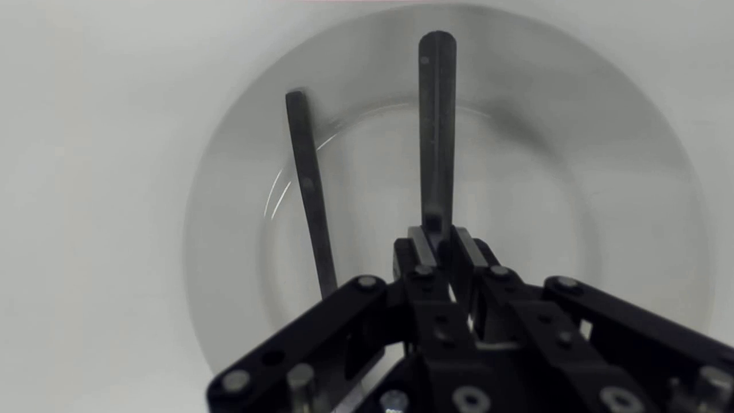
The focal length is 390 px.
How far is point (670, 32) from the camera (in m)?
0.19
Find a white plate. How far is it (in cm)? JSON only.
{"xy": [577, 198], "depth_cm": 19.0}
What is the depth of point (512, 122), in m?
0.20
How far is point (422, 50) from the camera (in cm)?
16.4
